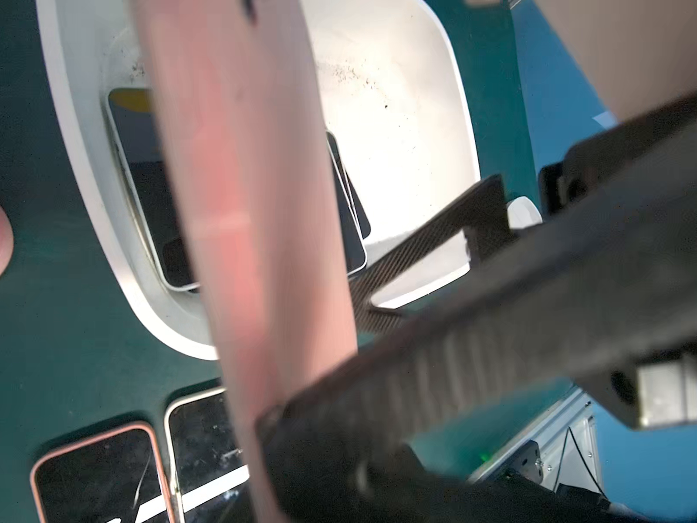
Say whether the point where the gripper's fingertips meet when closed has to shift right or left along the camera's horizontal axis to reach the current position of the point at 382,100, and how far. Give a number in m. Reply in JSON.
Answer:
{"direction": "right", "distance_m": 0.045}

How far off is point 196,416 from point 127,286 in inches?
5.19

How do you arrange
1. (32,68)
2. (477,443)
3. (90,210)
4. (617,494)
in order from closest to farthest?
(90,210) < (32,68) < (477,443) < (617,494)

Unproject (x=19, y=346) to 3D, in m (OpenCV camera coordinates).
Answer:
(-0.231, 0.056, 0.196)

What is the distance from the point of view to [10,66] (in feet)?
0.690

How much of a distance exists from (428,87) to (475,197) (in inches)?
11.60

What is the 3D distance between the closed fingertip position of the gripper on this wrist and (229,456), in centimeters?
21.8

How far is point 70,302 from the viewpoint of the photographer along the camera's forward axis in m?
0.213

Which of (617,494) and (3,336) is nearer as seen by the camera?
(3,336)

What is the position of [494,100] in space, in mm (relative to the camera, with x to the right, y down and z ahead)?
(240, -247, 503)

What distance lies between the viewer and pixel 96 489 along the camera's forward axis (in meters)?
0.203

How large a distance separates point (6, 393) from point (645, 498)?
3.098 feet

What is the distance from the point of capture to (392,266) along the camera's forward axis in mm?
125

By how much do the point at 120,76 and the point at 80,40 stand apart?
0.052 meters

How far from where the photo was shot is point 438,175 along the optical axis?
14.69 inches

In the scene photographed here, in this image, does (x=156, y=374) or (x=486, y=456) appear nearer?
(x=156, y=374)

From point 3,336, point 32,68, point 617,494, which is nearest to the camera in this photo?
point 3,336

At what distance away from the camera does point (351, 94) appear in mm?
355

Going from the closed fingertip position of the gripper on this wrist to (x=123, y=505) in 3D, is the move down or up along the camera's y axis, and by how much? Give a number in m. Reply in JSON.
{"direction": "down", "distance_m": 0.119}

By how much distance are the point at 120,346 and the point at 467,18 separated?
611 millimetres

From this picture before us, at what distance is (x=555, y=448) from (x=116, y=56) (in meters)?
0.768

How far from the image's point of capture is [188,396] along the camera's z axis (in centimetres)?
24.2

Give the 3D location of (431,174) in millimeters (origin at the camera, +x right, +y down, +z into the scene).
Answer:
(104, -101, 380)

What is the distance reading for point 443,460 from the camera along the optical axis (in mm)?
387

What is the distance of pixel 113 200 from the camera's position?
0.601 ft

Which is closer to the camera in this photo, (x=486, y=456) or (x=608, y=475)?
(x=486, y=456)

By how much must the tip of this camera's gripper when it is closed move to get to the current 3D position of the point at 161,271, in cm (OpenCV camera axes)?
(-14.3, -4.8, 13.1)
